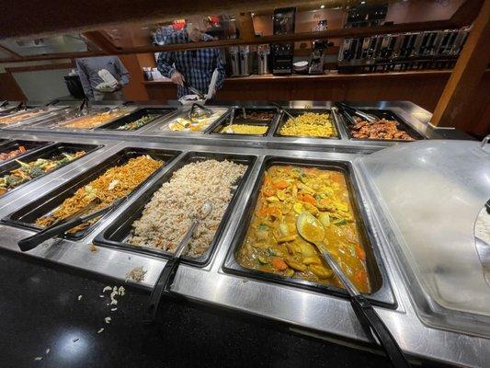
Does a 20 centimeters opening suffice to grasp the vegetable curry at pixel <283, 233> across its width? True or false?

false

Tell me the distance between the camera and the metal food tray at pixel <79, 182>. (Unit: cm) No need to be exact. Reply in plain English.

The estimated depth of the metal food tray at pixel <79, 182> from the camera is 72 centimeters.

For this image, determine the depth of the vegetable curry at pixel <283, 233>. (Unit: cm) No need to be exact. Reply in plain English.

The vegetable curry at pixel <283, 233> appears at a camera distance of 59 centimeters.

